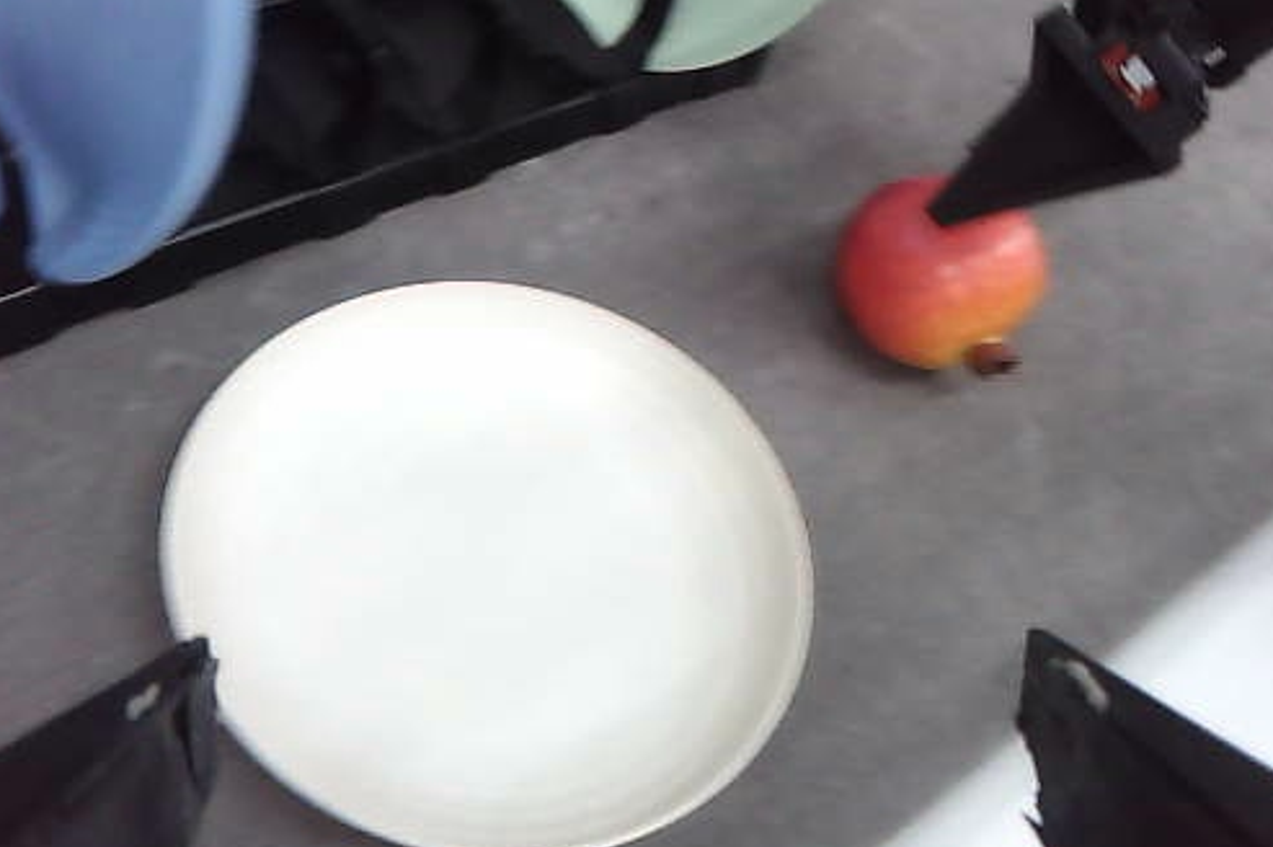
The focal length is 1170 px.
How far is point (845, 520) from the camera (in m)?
0.444
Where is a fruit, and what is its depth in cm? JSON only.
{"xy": [936, 298], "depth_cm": 45.1}
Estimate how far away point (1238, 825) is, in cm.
8.7
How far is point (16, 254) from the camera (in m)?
0.377
